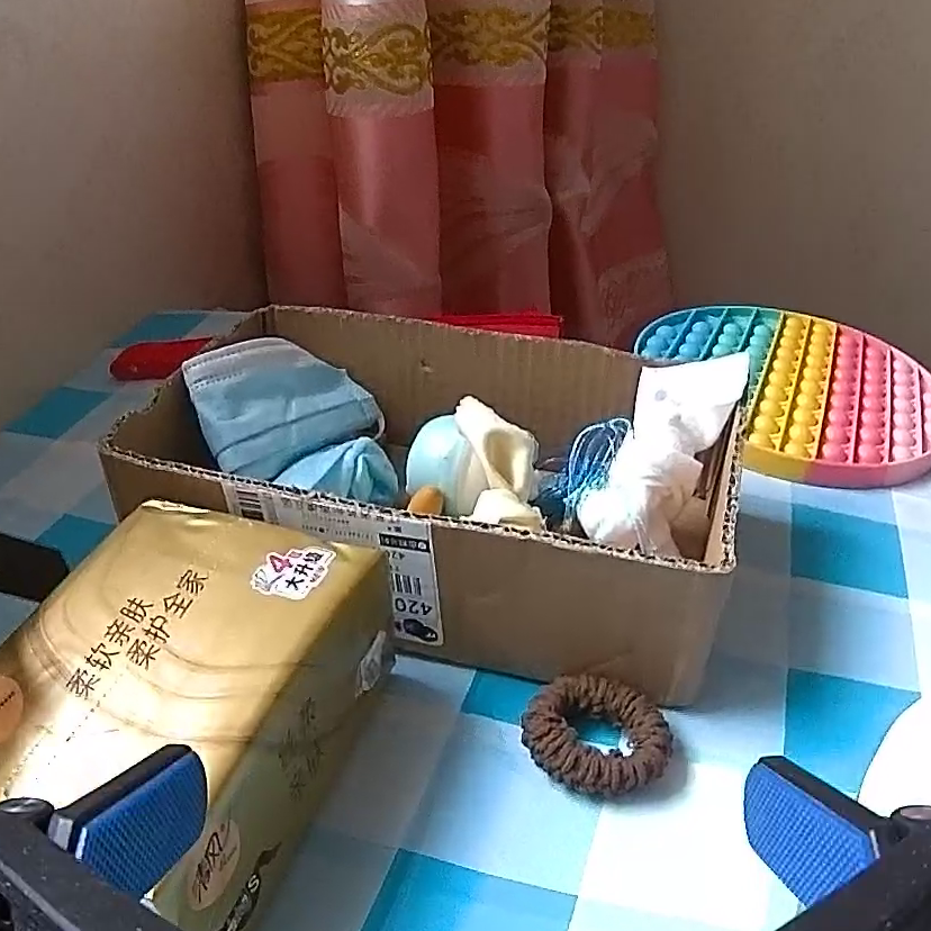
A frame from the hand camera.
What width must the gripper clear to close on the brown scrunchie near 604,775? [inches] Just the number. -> 1.9
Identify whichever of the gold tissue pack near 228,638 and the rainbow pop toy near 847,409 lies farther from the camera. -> rainbow pop toy
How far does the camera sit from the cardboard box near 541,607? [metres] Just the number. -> 0.267
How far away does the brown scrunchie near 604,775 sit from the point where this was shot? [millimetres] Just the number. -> 248
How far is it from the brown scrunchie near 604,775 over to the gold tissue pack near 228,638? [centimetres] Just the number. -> 11.8
